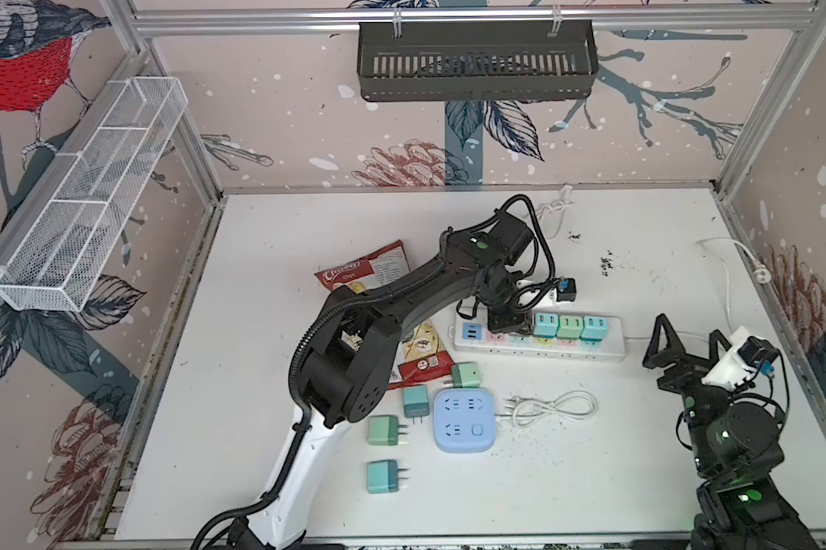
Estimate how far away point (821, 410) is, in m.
0.953
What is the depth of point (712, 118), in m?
1.132
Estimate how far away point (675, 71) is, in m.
1.055
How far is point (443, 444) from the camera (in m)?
0.854
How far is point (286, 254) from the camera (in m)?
1.139
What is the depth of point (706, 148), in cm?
119.5
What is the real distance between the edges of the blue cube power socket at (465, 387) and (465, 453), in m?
0.101
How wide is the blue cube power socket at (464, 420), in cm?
10.6
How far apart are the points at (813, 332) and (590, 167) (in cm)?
53.6
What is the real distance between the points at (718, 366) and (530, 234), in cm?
30.9
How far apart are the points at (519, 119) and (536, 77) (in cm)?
11.1
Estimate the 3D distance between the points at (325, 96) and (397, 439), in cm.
67.3
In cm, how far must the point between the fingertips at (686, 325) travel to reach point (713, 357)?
6.4
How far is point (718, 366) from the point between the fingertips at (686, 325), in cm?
10.7
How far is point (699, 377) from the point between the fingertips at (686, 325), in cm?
10.8
